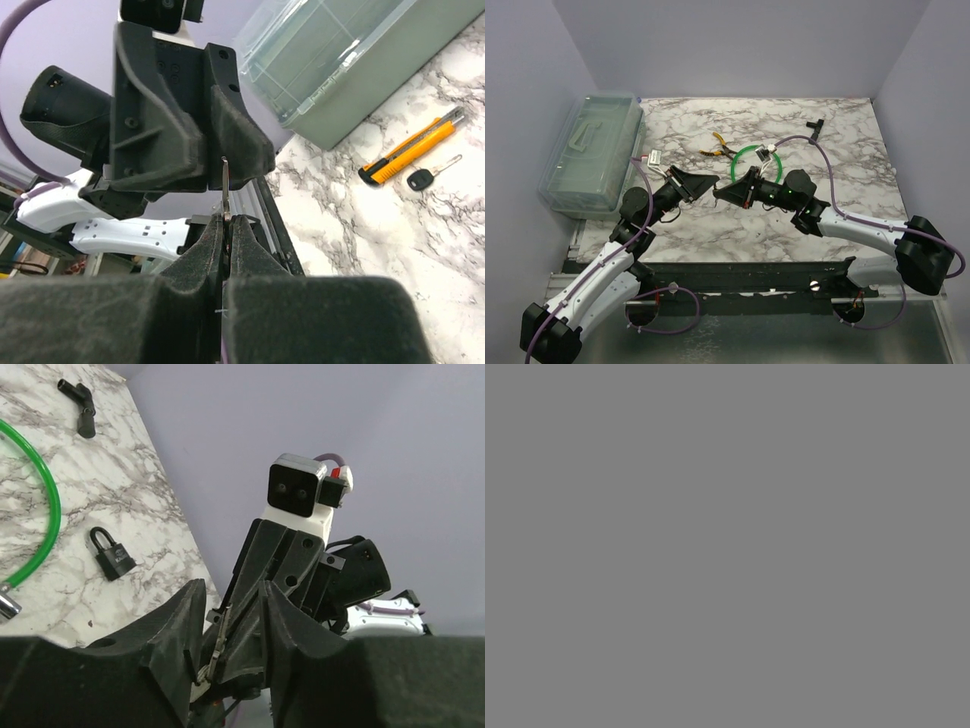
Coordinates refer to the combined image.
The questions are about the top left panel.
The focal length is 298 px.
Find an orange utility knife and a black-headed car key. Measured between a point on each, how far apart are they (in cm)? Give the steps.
Orange utility knife: pixel (413, 150), depth: about 37.6 cm
Black-headed car key: pixel (419, 178), depth: about 36.1 cm
Difference across the image: about 3.7 cm
Depth difference = 37.6 - 36.1 = 1.5 cm
Straight-line distance = sqrt(difference across the image^2 + depth difference^2) = sqrt(3.7^2 + 1.5^2) = 4.0 cm
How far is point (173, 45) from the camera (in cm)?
19.7
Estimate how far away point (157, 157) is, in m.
0.142
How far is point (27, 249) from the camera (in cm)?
201.2
